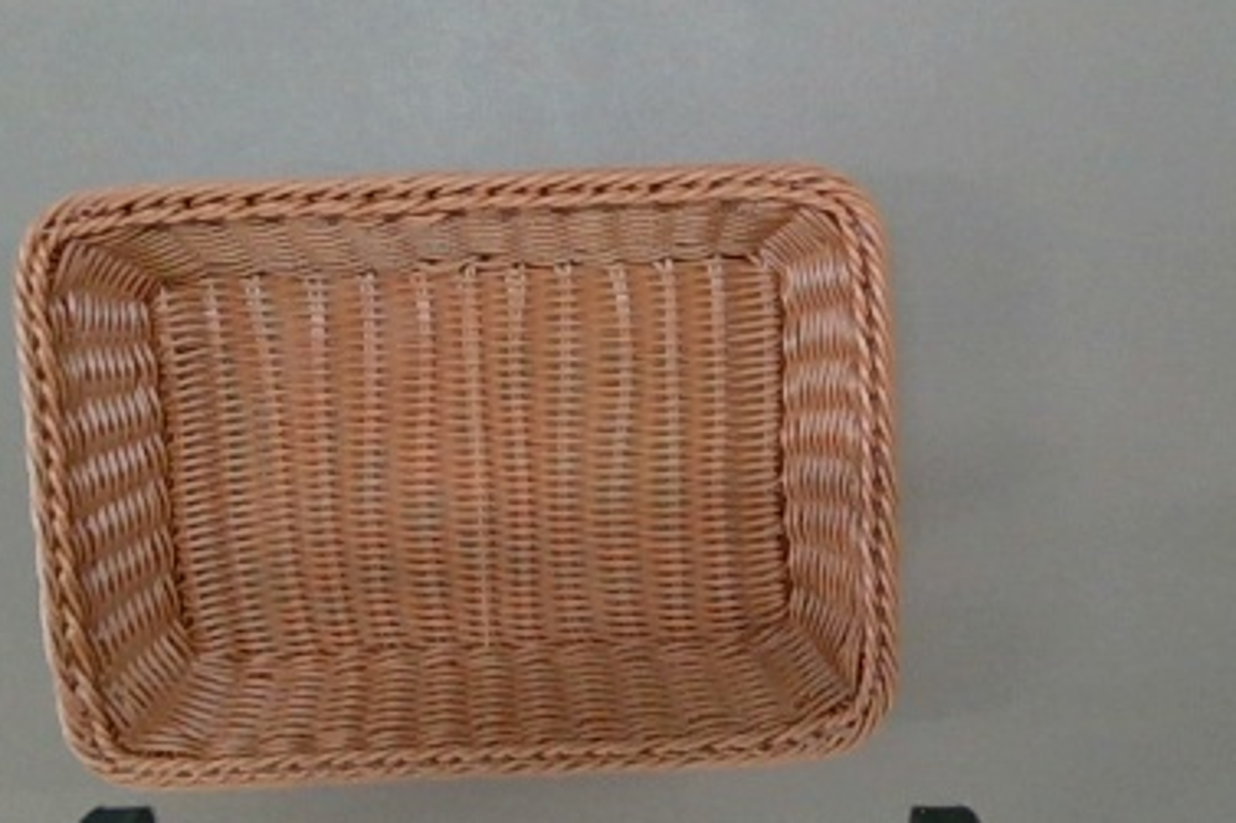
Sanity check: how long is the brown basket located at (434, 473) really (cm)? It's about 33.9 cm long.
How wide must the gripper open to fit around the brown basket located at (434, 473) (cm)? It's about 24.0 cm across.
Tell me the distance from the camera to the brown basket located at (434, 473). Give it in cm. About 56.5 cm from the camera.
